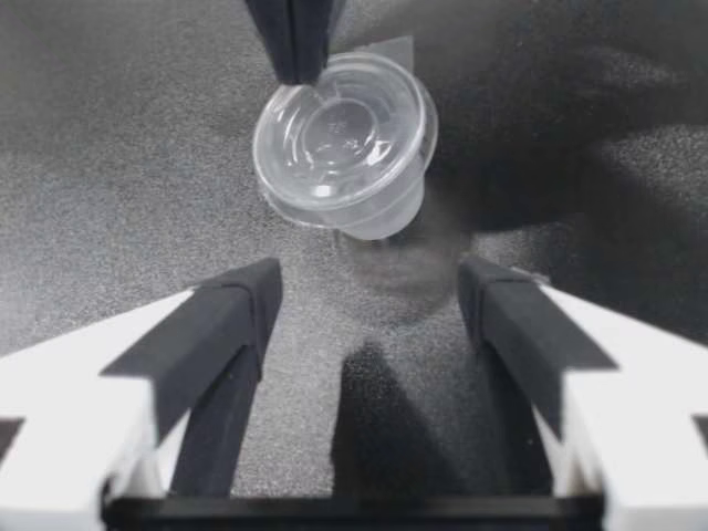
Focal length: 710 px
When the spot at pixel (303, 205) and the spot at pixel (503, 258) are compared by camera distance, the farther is the spot at pixel (503, 258).
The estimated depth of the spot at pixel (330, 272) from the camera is 0.19 m.
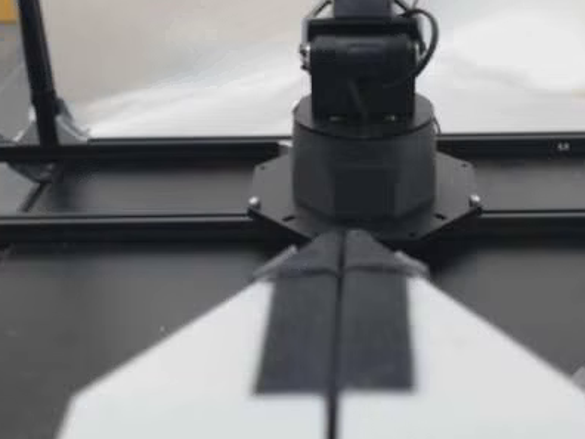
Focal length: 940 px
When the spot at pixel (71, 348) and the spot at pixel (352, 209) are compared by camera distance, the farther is the spot at pixel (352, 209).
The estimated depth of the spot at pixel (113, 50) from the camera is 1.03 m.
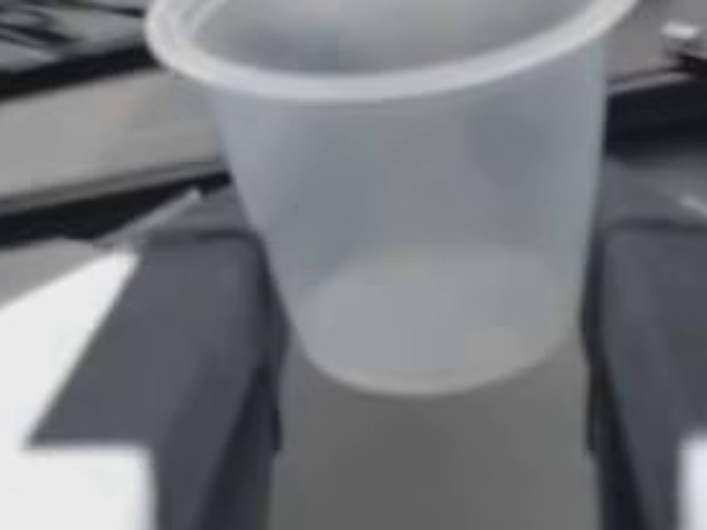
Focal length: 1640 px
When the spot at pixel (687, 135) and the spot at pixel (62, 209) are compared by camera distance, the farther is the spot at pixel (62, 209).
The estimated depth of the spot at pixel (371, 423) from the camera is 0.50 m.
